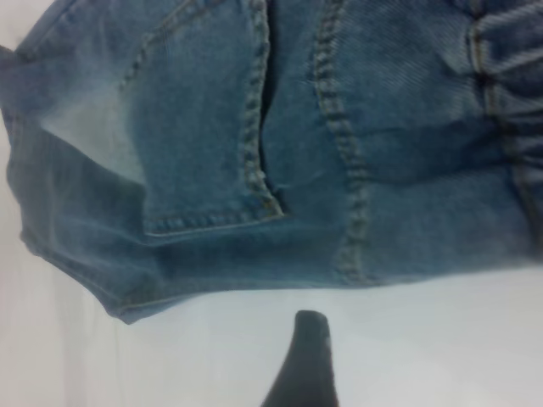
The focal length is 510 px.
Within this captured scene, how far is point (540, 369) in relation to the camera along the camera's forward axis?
18.9cm

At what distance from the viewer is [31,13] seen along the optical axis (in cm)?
42.8

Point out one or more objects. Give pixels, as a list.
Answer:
- pants [254,144]

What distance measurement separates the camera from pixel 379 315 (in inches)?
9.30

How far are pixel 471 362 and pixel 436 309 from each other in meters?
0.024

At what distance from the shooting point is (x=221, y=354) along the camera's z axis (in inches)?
13.03

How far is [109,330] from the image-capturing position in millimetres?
438

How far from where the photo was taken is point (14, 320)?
608 mm

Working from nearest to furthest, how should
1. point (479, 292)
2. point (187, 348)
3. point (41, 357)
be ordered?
point (479, 292) → point (187, 348) → point (41, 357)

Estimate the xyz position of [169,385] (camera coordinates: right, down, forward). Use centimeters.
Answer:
(-7.2, 13.2, 38.5)

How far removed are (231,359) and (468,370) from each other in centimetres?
15.7

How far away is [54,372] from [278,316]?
0.367 meters

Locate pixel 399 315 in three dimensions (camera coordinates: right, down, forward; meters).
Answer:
(0.058, 0.048, 0.229)

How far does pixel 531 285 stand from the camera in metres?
0.187

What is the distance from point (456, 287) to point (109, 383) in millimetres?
352

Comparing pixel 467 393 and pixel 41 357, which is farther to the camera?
pixel 41 357

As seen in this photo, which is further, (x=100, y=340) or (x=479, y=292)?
(x=100, y=340)

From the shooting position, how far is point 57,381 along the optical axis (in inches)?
21.52
